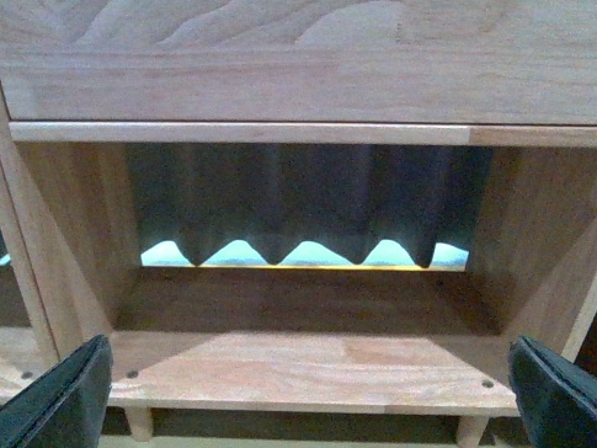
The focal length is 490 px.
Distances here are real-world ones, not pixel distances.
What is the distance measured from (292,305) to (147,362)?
0.801 feet

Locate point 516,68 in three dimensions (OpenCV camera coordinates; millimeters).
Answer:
(173, -124, 405)

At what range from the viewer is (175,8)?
0.372m

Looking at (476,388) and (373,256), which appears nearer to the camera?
(476,388)

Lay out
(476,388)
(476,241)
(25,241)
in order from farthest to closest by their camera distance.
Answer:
(476,241)
(476,388)
(25,241)

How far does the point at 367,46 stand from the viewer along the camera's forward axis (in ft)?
1.278

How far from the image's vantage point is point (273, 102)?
0.403 m

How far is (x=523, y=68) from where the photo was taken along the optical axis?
40.5cm

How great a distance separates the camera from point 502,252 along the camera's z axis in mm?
715

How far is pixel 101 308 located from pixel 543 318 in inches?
21.50

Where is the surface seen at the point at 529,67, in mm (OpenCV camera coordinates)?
(183, -125, 405)

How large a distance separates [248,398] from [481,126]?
1.350ft

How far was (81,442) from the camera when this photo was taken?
0.083 meters

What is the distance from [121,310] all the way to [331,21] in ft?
1.742

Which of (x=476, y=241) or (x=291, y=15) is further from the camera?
(x=476, y=241)

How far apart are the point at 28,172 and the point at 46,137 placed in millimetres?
43

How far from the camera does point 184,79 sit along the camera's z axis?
1.298 ft

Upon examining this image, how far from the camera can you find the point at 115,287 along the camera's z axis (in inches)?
26.55

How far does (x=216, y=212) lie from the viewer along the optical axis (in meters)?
0.858

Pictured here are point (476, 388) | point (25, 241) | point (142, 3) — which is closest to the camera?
point (142, 3)

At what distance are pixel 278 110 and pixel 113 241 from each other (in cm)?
38.3

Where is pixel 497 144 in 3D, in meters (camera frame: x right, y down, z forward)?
(0.169, -0.067, 0.431)

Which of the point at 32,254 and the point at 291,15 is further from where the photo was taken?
the point at 32,254
